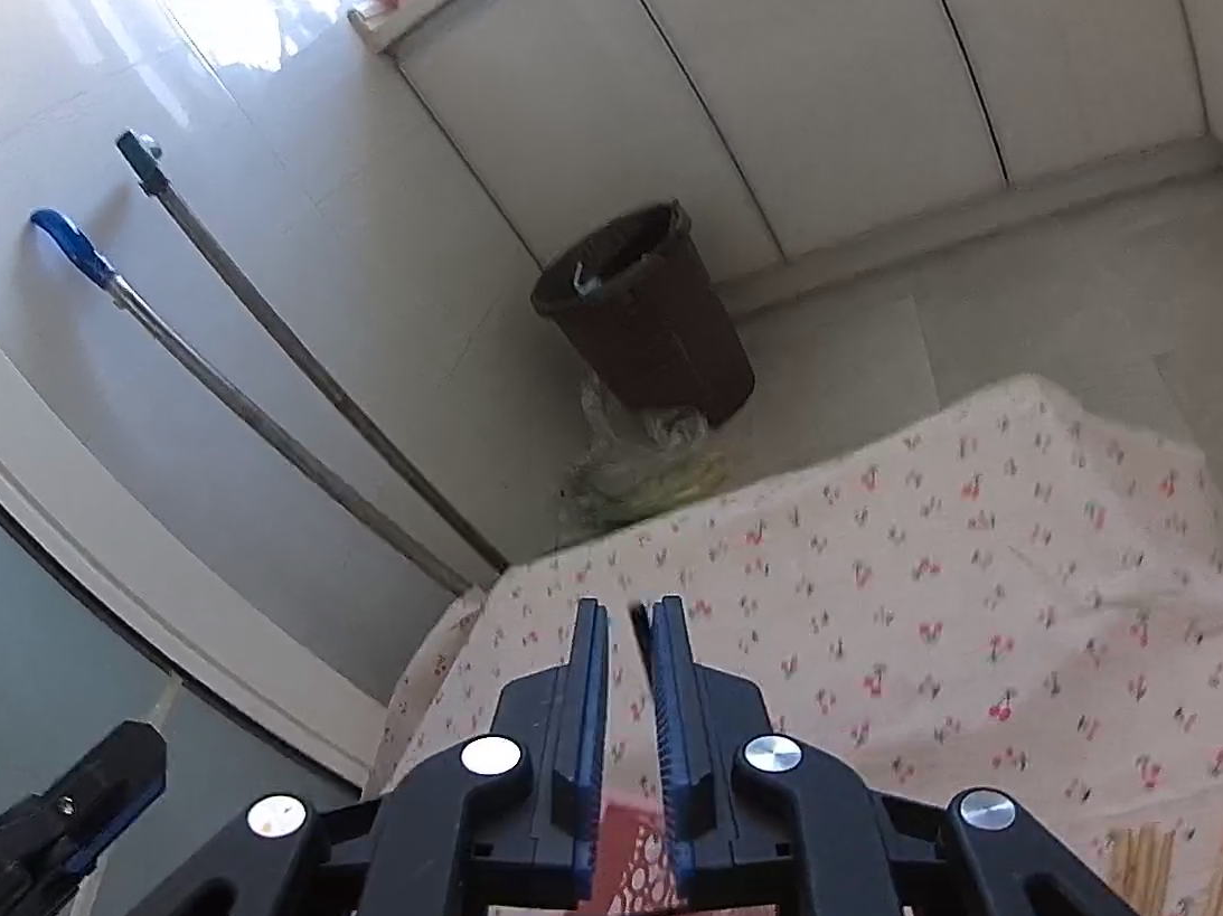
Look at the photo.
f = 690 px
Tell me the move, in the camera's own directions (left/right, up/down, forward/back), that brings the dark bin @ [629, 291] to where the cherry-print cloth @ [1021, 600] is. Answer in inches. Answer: right 8.3, down 11.3, back 21.5
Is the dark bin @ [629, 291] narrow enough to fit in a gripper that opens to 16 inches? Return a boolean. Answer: true
